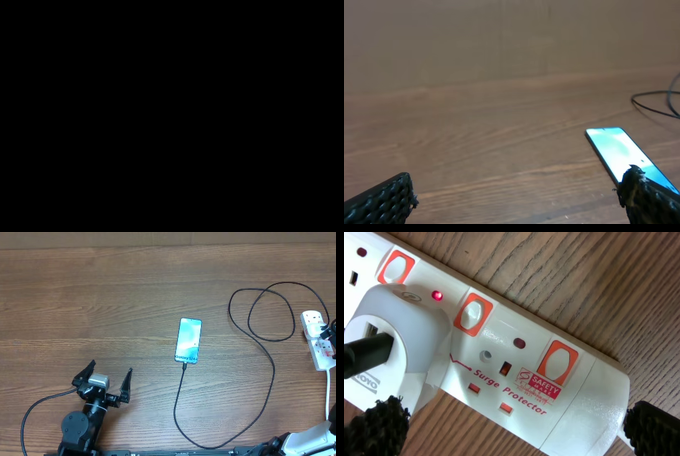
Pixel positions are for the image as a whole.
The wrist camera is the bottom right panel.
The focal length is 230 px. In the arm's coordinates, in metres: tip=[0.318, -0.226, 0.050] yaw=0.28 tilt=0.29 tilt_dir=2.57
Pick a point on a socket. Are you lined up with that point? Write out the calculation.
Socket: pixel (510, 364)
Where the gripper would land: (533, 379)
Gap right in the image ≈ -0.012 m
Gap up in the image ≈ 0.008 m
Image right, in the arm's axes = (cos(yaw), sin(yaw)) = (cos(0.28), sin(0.28)) = (0.961, 0.276)
Image up, in the arm's axes = (-sin(yaw), cos(yaw)) = (-0.276, 0.961)
Move = gap right × image right + gap up × image up = -0.012 × (0.961, 0.276) + 0.008 × (-0.276, 0.961) = (-0.014, 0.004) m
New position = tip + move = (0.318, -0.226) + (-0.014, 0.004) = (0.304, -0.222) m
Distance to move = √((-0.014)² + 0.004²) = 0.015 m
Lined up (within 0.02 m)? 0.015 < 0.02, so yes
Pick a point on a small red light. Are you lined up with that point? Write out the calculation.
Small red light: pixel (437, 295)
Where the gripper would land: (533, 379)
Gap right in the image ≈ -0.057 m
Gap up in the image ≈ 0.044 m
Image right, in the arm's axes = (cos(yaw), sin(yaw)) = (cos(0.28), sin(0.28)) = (0.961, 0.276)
Image up, in the arm's axes = (-sin(yaw), cos(yaw)) = (-0.276, 0.961)
Move = gap right × image right + gap up × image up = -0.057 × (0.961, 0.276) + 0.044 × (-0.276, 0.961) = (-0.067, 0.027) m
New position = tip + move = (0.318, -0.226) + (-0.067, 0.027) = (0.251, -0.199) m
Distance to move = √((-0.067)² + 0.027²) = 0.072 m
Lined up (within 0.02 m)? 0.072 ≥ 0.02, so no
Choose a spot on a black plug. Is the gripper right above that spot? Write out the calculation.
Black plug: pixel (362, 353)
Where the gripper would land: (533, 379)
Gap right in the image ≈ -0.060 m
Gap up in the image ≈ 0.026 m
Image right, in the arm's axes = (cos(yaw), sin(yaw)) = (cos(0.28), sin(0.28)) = (0.961, 0.276)
Image up, in the arm's axes = (-sin(yaw), cos(yaw)) = (-0.276, 0.961)
Move = gap right × image right + gap up × image up = -0.060 × (0.961, 0.276) + 0.026 × (-0.276, 0.961) = (-0.065, 0.008) m
New position = tip + move = (0.318, -0.226) + (-0.065, 0.008) = (0.253, -0.218) m
Distance to move = √((-0.065)² + 0.008²) = 0.065 m
Lined up (within 0.02 m)? 0.065 ≥ 0.02, so no
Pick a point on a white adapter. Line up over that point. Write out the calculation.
White adapter: pixel (398, 344)
Where the gripper would land: (533, 379)
Gap right in the image ≈ -0.056 m
Gap up in the image ≈ 0.026 m
Image right, in the arm's axes = (cos(yaw), sin(yaw)) = (cos(0.28), sin(0.28)) = (0.961, 0.276)
Image up, in the arm's axes = (-sin(yaw), cos(yaw)) = (-0.276, 0.961)
Move = gap right × image right + gap up × image up = -0.056 × (0.961, 0.276) + 0.026 × (-0.276, 0.961) = (-0.061, 0.010) m
New position = tip + move = (0.318, -0.226) + (-0.061, 0.010) = (0.257, -0.216) m
Distance to move = √((-0.061)² + 0.010²) = 0.062 m
Lined up before moving (within 0.02 m)? 0.062 ≥ 0.02, so no
